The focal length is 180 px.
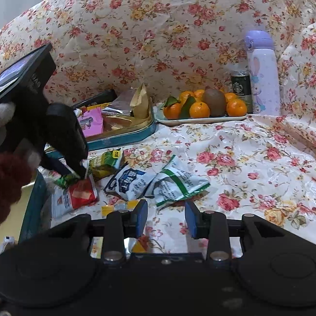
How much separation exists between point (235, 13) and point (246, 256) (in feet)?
1.413

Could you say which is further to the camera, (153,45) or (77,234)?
(153,45)

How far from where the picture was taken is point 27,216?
18.3 cm

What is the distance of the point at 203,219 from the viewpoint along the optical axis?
0.095 m

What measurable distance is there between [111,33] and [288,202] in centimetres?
45.1

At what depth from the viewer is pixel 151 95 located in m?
0.463

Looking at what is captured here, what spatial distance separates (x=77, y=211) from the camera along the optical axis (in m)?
0.224

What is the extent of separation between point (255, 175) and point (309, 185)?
7.8cm

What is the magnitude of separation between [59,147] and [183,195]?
0.501ft

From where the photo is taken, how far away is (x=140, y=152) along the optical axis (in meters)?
0.296

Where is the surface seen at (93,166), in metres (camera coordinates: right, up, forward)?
(-0.098, -0.012, 0.267)

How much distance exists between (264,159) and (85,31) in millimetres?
444

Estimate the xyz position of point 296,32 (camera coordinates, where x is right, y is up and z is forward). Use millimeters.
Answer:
(302, 280, 237)

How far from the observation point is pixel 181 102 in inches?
14.45

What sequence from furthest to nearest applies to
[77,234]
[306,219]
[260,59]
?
[260,59], [306,219], [77,234]

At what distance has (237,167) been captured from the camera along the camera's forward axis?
23.8cm

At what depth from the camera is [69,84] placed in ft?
1.402

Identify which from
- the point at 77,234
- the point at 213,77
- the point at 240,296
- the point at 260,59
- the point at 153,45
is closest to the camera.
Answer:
the point at 240,296

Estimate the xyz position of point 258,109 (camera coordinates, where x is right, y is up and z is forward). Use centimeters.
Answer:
(20.8, 10.1, 32.6)

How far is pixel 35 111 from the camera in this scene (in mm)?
139

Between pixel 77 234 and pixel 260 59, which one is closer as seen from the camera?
pixel 77 234

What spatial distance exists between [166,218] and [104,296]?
161 mm

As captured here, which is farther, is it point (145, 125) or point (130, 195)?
point (145, 125)
